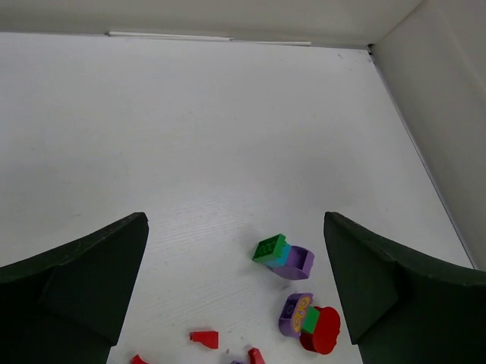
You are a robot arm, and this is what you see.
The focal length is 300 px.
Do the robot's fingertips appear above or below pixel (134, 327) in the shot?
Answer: Above
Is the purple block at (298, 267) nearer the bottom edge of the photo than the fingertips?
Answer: Yes
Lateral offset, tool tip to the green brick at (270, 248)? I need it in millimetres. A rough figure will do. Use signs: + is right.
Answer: +41
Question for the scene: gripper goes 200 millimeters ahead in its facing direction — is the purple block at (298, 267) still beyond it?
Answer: No
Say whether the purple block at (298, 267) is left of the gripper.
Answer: No
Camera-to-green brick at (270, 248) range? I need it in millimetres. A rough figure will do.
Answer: 402
